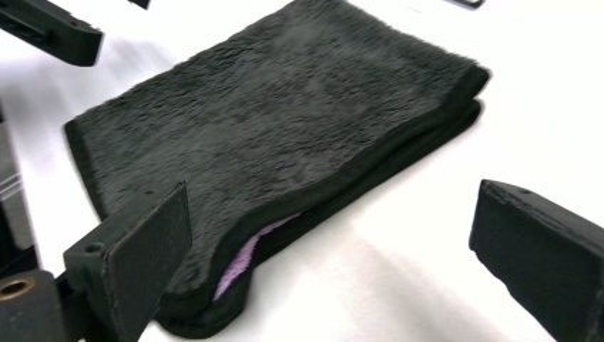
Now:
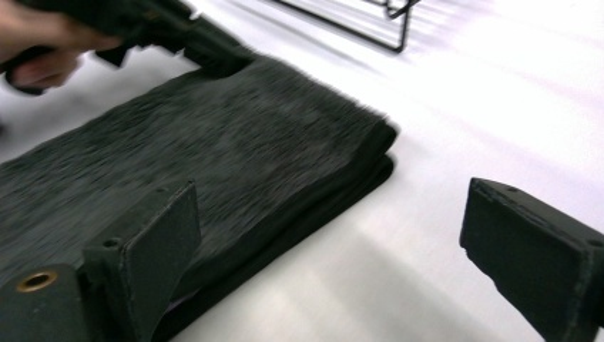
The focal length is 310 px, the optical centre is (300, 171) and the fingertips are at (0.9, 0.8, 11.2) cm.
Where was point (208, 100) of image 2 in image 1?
[292, 48]
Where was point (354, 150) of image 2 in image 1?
[445, 93]
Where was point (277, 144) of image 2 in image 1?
[366, 87]
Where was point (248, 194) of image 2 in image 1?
[344, 130]
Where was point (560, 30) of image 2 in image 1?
out of view
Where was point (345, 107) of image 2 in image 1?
[433, 54]
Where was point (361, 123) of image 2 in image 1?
[451, 68]
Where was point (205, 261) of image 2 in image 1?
[309, 186]
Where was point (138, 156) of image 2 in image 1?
[230, 97]
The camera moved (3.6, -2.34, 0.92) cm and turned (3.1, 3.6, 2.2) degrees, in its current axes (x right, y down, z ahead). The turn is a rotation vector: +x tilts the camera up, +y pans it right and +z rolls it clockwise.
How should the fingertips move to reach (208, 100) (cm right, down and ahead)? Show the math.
Same point in image 1: (292, 48)
Lens distortion: small
Without the rotation = (292, 48) rotated by (-3.1, -3.6, -2.2) degrees = (268, 67)
Parallax in x = 268 - 208 = 60 px
Pixels from centre = 268 - 300 = -32 px
Depth = (focal length * move right - pixels from centre * move ahead) / parallax = (310 * 3.6 - (-32) * 0.92) / 60 = (1116 - (-29.44)) / 60 = 1145.44 / 60 = 19.1 cm
Right of the camera = (x - centre x) * depth / focal length = (208 - 300) * 19.1 / 310 = -5.7 cm
Down from the camera = (y - centre y) * depth / focal length = (100 - 171) * 19.1 / 310 = -4.4 cm
From the fingertips = (right, down, depth) - fingertips = (-5.7, -4.4, 19.1) - (0.9, 0.8, 11.2) = (-6.6, -5.2, 7.9) cm
Would the fingertips close on that exact spot? no
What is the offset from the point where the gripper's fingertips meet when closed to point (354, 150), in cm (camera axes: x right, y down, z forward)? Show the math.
Same point in image 1: (445, 93)
Lens distortion: small
Without the rotation = (445, 93) rotated by (-3.1, -3.6, -2.2) degrees = (418, 108)
Parallax in x = 418 - 354 = 64 px
Pixels from centre = 418 - 300 = 118 px
Depth = (focal length * move right - pixels from centre * move ahead) / parallax = (310 * 3.6 - 118 * 0.92) / 64 = (1116 - 108.56) / 64 = 1007.44 / 64 = 15.7 cm
Right of the camera = (x - centre x) * depth / focal length = (354 - 300) * 15.7 / 310 = 2.7 cm
Down from the camera = (y - centre y) * depth / focal length = (150 - 171) * 15.7 / 310 = -1.1 cm
From the fingertips = (right, down, depth) - fingertips = (2.7, -1.1, 15.7) - (0.9, 0.8, 11.2) = (1.8, -1.9, 4.5) cm
Would the fingertips close on that exact spot? no
